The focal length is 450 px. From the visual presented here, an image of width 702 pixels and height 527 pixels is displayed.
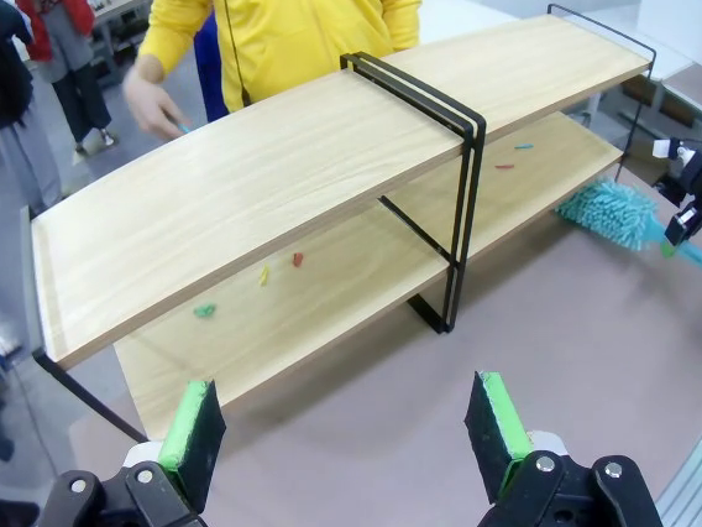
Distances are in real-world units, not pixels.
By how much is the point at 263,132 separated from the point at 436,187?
0.29m

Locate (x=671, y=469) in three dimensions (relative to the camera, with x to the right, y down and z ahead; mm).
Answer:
(460, 290, 473)

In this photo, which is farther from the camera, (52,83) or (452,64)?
(52,83)

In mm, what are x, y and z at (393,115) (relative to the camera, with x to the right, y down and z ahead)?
(43, -146, 428)

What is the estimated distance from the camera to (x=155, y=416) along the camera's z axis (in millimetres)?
440

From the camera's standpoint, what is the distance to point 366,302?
0.51 meters

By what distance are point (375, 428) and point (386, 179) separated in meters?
0.35

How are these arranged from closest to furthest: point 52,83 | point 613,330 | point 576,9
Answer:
point 613,330
point 576,9
point 52,83

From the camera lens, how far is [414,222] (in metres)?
0.58

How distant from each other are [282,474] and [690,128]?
303.1 centimetres

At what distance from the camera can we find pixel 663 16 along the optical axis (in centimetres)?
146.2

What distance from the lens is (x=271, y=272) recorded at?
551mm

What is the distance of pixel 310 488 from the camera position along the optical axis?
0.53 meters

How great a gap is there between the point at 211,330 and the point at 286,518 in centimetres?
25.8

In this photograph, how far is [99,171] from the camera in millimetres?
2500

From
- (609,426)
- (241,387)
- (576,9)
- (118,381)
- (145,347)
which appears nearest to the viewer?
(241,387)

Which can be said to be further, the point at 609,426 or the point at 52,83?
the point at 52,83

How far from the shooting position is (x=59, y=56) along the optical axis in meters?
2.05

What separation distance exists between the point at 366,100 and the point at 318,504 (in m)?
0.48

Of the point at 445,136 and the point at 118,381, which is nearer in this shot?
the point at 445,136

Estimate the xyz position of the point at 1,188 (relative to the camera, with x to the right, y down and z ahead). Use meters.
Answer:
(-2.536, -0.557, 2.534)

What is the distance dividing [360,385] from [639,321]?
47.1cm

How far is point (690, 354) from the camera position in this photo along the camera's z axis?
1.901 feet
